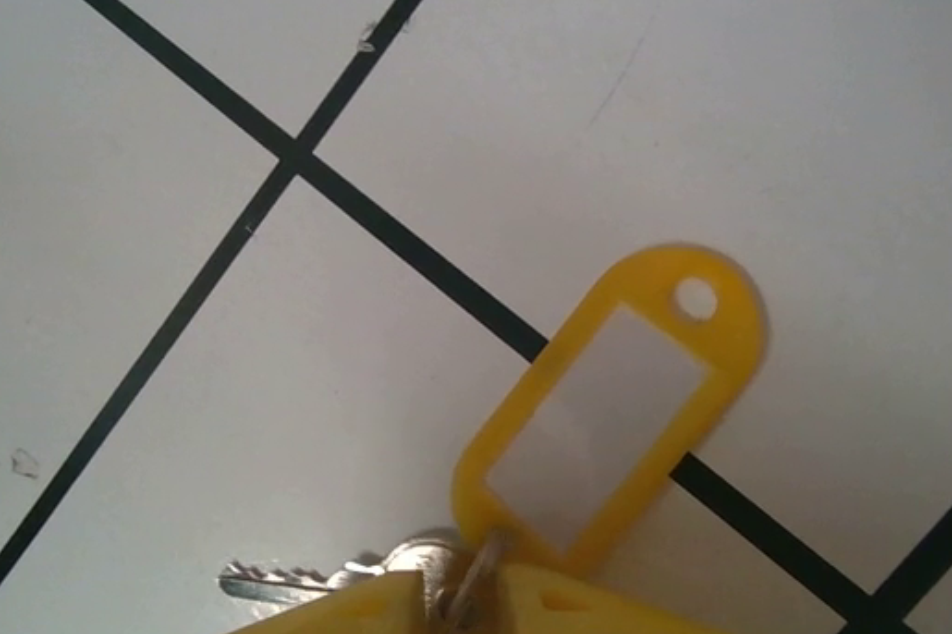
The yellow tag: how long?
4.5 cm

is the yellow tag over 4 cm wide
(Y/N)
N

